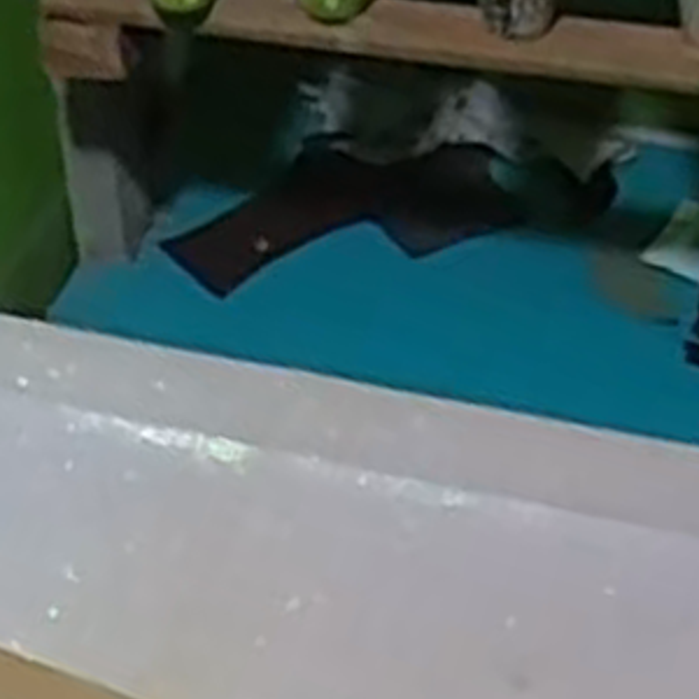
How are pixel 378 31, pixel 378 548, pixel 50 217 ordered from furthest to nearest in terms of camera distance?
pixel 50 217
pixel 378 31
pixel 378 548

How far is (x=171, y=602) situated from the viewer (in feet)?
2.492

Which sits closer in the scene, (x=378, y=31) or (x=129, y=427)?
(x=129, y=427)

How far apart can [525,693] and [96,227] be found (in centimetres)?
51.7

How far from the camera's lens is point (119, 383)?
84.1 cm

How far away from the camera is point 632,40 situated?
0.882 meters

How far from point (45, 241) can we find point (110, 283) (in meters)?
0.052

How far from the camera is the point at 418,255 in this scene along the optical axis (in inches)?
46.77

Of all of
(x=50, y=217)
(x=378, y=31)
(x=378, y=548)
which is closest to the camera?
(x=378, y=548)

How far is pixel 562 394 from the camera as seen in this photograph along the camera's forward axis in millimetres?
1095

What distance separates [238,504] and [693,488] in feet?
0.666

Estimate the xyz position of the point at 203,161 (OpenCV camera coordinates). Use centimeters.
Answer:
(-10.5, -13.5, 123.7)

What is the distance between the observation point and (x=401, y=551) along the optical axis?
77.7 centimetres

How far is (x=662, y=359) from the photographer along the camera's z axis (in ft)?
3.536

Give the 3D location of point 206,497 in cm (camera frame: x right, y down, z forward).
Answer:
(-6.5, 6.7, 79.5)

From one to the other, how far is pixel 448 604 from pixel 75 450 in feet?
0.623

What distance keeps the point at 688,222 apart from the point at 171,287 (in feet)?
1.160

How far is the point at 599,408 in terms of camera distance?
1.089 metres

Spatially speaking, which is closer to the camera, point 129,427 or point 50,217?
point 129,427

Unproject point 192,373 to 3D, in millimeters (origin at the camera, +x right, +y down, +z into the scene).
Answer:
(-76, 12, 841)

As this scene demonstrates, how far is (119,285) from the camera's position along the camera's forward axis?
1131mm

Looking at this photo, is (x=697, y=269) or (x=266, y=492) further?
(x=697, y=269)

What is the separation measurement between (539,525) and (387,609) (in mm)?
79
